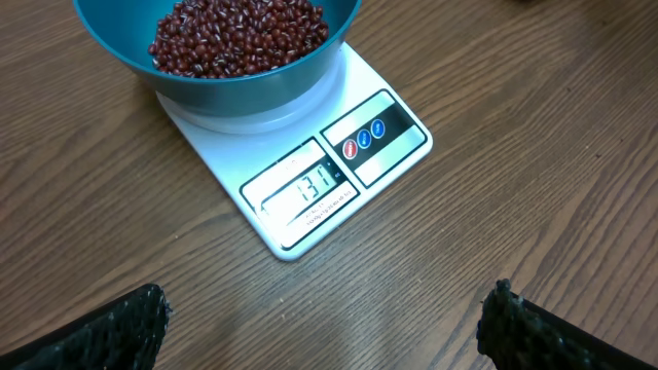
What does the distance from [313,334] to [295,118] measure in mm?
149

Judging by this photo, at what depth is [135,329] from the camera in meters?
0.081

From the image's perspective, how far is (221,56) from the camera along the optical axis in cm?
22.7

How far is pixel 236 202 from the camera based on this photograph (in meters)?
0.229

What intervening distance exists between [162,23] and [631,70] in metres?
0.424

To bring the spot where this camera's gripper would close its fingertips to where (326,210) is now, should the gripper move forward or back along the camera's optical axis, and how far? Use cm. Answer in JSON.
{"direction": "forward", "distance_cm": 13.9}

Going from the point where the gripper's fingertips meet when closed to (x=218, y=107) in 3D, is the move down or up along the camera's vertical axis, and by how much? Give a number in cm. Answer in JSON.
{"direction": "up", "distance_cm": 8.1}

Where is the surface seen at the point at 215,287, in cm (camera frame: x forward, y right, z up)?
(22.6, -7.8, -6.9)

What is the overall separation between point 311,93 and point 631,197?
0.276 meters

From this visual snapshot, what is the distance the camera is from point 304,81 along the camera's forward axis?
20.3cm

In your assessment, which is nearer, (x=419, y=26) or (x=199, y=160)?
(x=199, y=160)

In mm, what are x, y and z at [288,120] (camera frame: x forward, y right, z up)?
(240, -31, 47)

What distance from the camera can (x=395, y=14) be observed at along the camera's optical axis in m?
0.327

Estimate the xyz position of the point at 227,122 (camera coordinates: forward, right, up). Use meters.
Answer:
(0.230, -0.071, 0.044)

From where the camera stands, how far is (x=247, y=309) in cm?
22.2

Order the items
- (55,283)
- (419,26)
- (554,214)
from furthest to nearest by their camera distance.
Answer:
(419,26)
(554,214)
(55,283)

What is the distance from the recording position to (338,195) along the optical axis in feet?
0.784

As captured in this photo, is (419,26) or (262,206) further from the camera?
(419,26)

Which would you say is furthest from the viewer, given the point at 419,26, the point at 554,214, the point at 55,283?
the point at 419,26

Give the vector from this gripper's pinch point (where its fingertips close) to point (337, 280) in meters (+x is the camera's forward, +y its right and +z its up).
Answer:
(0.138, 0.006, -0.032)

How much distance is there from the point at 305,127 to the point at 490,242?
16.4 centimetres

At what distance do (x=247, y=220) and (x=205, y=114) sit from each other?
0.261 ft

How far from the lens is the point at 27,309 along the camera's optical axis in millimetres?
214

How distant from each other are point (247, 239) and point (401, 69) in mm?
201

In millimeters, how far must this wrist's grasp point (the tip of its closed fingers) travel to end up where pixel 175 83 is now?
137

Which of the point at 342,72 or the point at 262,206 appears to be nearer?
the point at 262,206

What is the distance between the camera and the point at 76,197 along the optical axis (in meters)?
0.242
